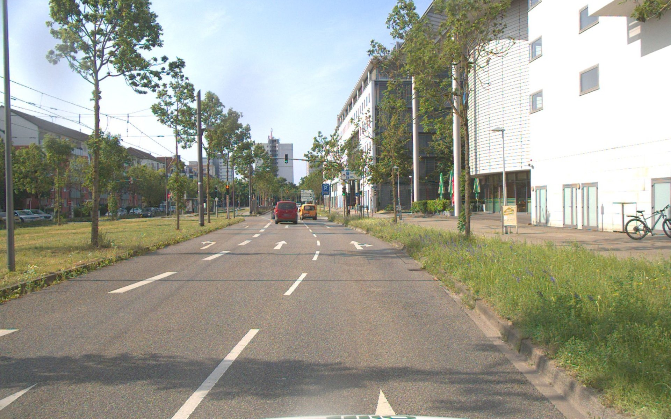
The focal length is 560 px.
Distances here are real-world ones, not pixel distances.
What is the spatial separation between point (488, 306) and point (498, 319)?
702 mm

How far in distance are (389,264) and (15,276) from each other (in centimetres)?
814

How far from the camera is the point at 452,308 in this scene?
8155 mm

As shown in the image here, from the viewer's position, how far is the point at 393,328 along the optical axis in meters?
6.89

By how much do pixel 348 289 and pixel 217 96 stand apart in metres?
35.7

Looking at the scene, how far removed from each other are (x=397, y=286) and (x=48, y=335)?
5799 mm

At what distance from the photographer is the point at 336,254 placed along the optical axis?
1670 cm

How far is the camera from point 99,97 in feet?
57.7

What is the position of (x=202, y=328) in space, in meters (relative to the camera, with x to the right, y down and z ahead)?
(-1.67, 1.40, 6.76)

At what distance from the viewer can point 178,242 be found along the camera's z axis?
70.6ft

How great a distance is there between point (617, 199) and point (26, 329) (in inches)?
954

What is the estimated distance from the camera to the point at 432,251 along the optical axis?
47.8 ft

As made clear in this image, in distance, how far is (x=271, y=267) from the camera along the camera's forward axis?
13247 mm

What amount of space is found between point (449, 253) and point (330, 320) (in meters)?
5.73

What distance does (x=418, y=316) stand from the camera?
7.65 metres

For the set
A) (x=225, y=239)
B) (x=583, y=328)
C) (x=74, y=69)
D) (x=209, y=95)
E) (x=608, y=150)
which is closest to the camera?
(x=583, y=328)

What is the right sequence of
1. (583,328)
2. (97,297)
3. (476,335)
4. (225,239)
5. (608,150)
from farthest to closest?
(608,150), (225,239), (97,297), (476,335), (583,328)

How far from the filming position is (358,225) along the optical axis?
36098 millimetres

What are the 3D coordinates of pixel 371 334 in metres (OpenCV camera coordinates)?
(0.35, 1.42, 6.57)

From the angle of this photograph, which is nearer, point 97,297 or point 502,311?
point 502,311

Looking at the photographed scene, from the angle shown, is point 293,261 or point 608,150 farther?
point 608,150

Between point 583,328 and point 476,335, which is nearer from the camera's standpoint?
point 583,328

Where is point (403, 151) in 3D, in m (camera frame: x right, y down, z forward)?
(8.65, -7.27, 78.60)
